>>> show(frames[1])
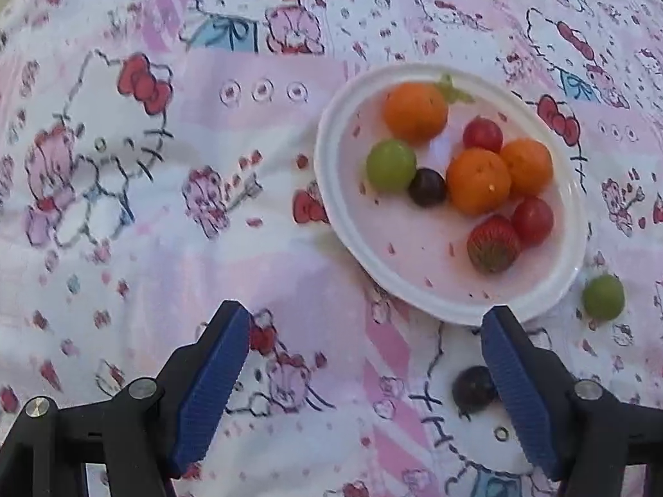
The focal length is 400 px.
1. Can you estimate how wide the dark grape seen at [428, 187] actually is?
Maybe 1.0 in.
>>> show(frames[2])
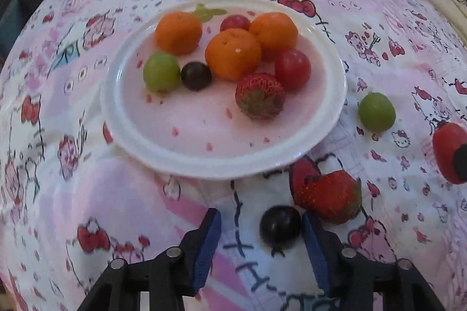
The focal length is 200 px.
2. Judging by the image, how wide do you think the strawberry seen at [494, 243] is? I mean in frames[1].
I'd say 1.3 in.
